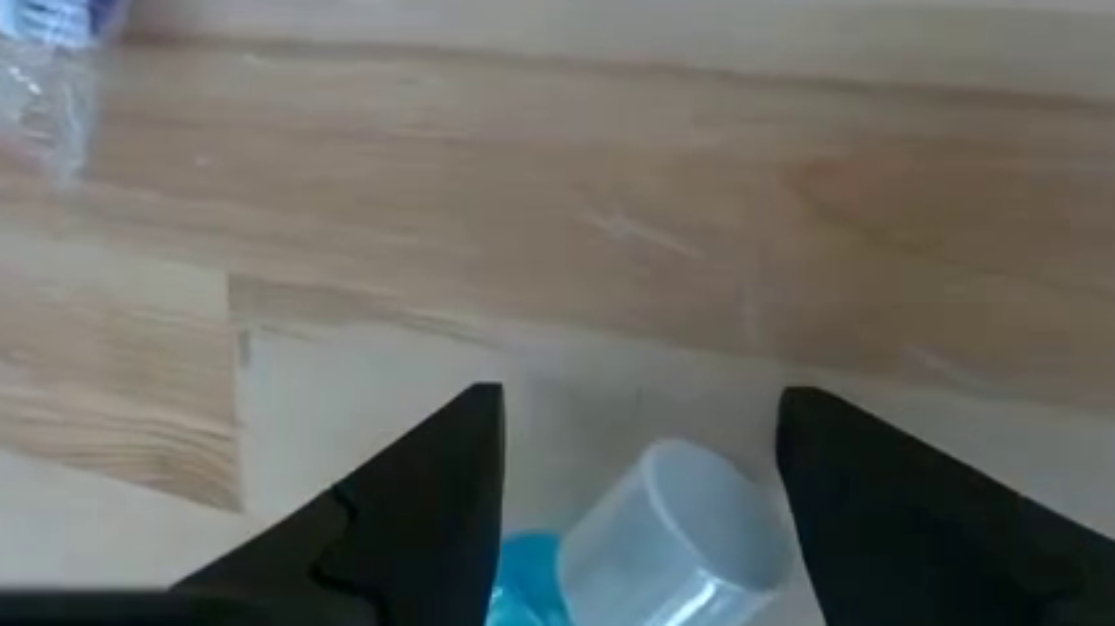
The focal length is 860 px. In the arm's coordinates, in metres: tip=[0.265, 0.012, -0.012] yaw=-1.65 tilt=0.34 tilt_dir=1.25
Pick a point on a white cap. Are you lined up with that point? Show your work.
White cap: pixel (674, 551)
Where the gripper would land: (653, 410)
Offset right in the picture ≈ 0.006 m
Offset up in the picture ≈ -0.011 m
Picture right, in the arm's axes = (cos(yaw), sin(yaw)) = (cos(-1.65), sin(-1.65)) = (-0.079, -0.997)
Picture up, in the arm's axes = (-sin(yaw), cos(yaw)) = (0.997, -0.079)
Move = offset right × picture right + offset up × picture up = 0.006 × (-0.079, -0.997) + (-0.011) × (0.997, -0.079) = (-0.011, -0.005) m
Target = tip + move = (0.265, 0.012) + (-0.011, -0.005) = (0.254, 0.007) m
Distance to move = √((-0.011)² + (-0.005)²) = 0.012 m
Lined up (within 0.02 m)? 0.012 < 0.02, so yes
